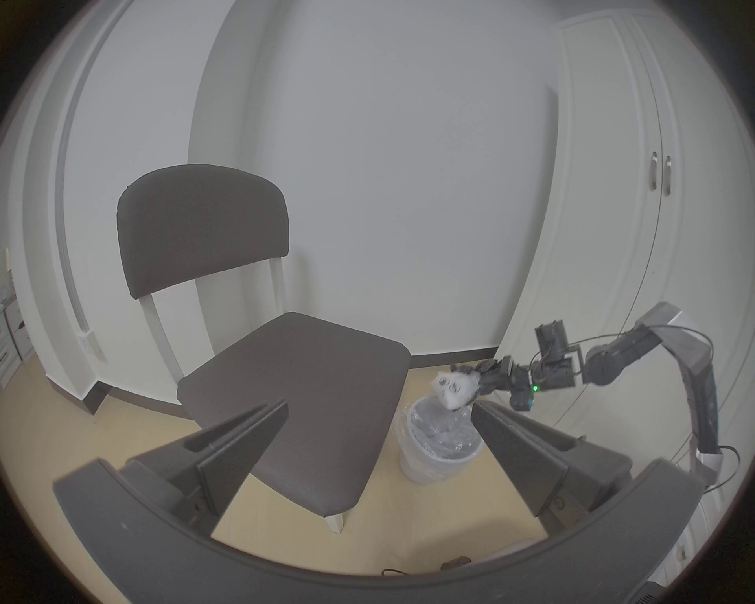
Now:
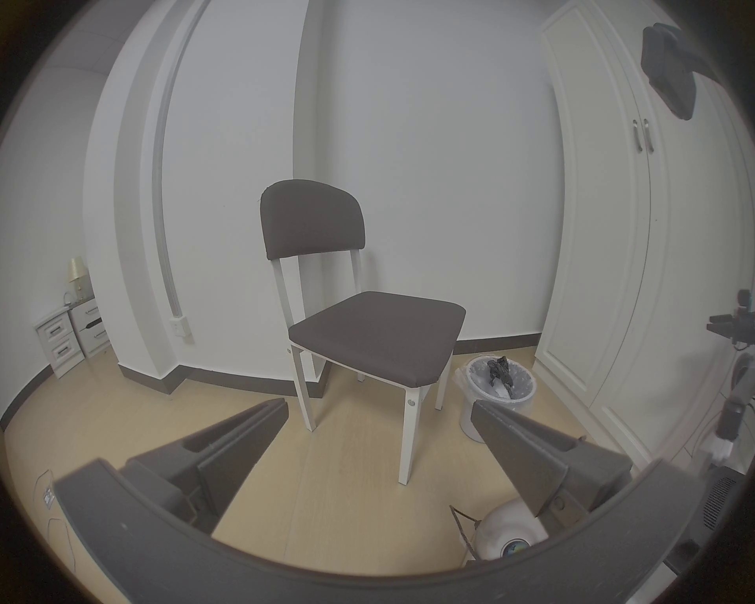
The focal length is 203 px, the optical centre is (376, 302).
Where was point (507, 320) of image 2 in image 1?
[459, 336]
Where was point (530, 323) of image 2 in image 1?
[486, 337]
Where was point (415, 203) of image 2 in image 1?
[365, 196]
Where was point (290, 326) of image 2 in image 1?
[179, 379]
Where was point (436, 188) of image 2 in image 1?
[394, 181]
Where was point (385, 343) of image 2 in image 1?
[290, 434]
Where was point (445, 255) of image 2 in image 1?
[396, 264]
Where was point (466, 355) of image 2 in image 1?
[411, 371]
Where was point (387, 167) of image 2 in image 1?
[334, 146]
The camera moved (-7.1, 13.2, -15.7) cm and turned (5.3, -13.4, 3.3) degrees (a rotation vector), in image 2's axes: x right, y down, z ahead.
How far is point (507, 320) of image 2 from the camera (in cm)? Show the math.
In image 1: (459, 336)
Lens distortion: too large to triangulate
Depth by eye ≈ 102.1 cm
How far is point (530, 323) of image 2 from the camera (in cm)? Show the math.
In image 1: (486, 337)
Lens distortion: too large to triangulate
Depth by eye ≈ 103.4 cm
